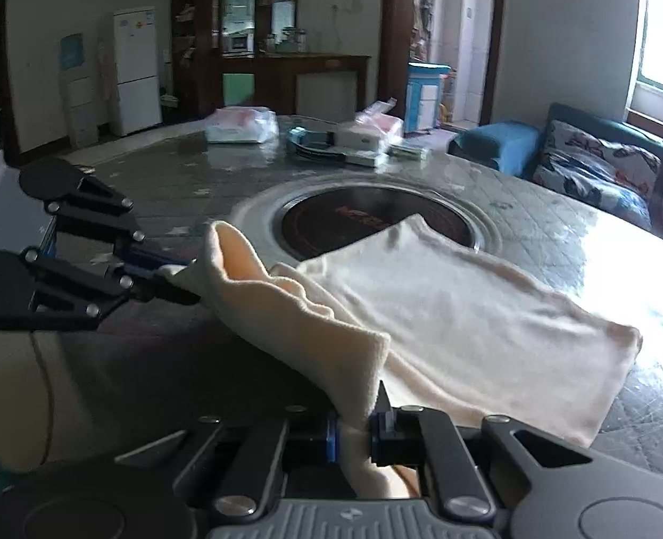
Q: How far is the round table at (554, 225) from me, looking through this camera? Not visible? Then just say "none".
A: I'd estimate 484 millimeters.
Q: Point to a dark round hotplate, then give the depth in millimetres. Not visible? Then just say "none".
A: (378, 217), 484 millimeters
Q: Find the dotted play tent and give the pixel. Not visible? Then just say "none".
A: none
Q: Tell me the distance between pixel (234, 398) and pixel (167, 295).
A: approx 81 millimeters
